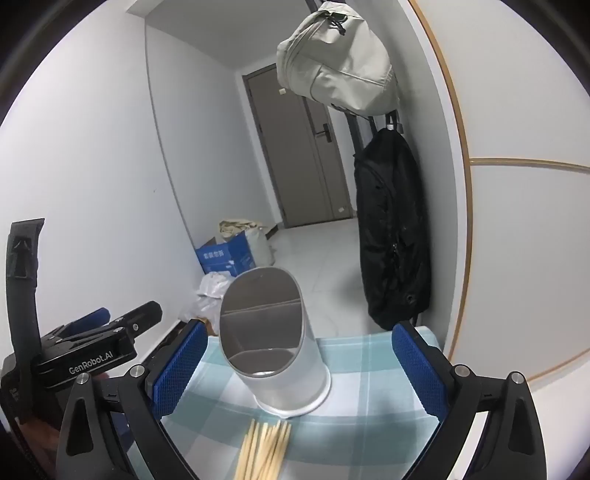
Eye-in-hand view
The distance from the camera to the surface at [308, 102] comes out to 2.05 metres.
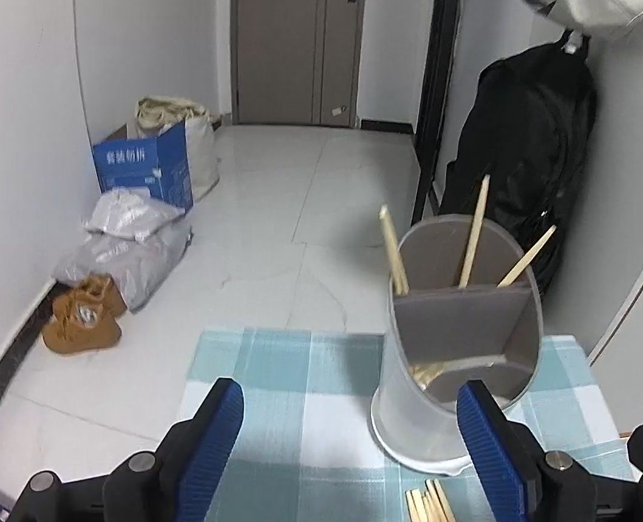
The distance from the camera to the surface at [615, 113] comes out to 0.35 metres.
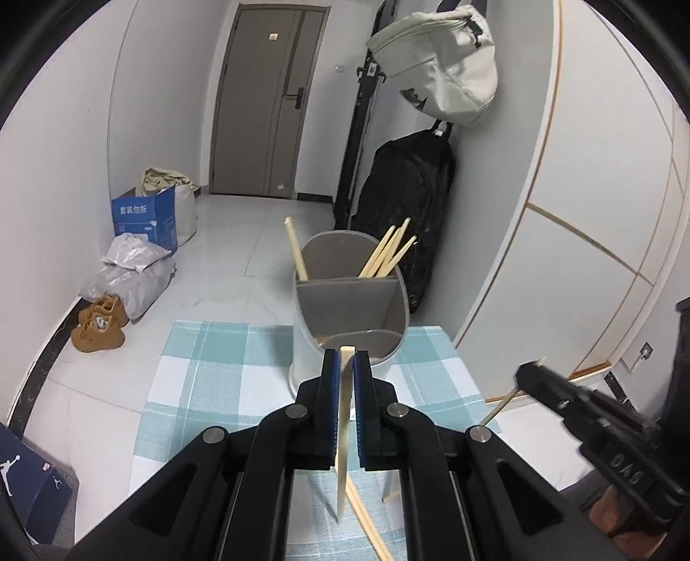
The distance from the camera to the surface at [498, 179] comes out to 0.36 metres.
